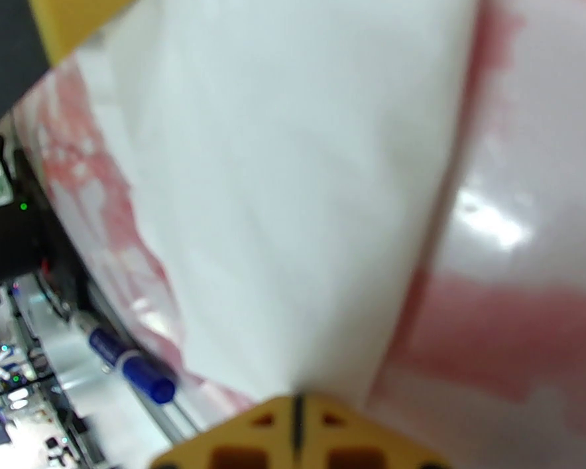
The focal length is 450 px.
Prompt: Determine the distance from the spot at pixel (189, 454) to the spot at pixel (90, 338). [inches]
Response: 7.8in.

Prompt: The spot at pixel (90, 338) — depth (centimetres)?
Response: 23.4cm.

